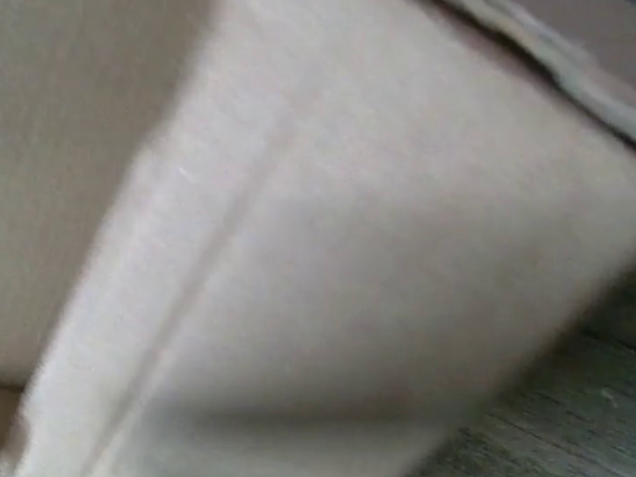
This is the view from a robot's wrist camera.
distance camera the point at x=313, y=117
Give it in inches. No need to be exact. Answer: Relative to the camera, the point at x=313, y=117 sits at a depth of 3 inches.
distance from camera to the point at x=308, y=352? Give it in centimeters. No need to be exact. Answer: From where the picture was taken, the point at x=308, y=352 is about 9 centimeters away.
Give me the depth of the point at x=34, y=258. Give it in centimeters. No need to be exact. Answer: Measured from the camera, the point at x=34, y=258 is 17 centimeters away.
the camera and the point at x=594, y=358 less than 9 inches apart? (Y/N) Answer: Y
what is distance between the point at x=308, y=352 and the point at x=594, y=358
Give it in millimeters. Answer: The distance from the point at x=308, y=352 to the point at x=594, y=358 is 81 millimeters.
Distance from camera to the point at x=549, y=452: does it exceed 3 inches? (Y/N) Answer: Y
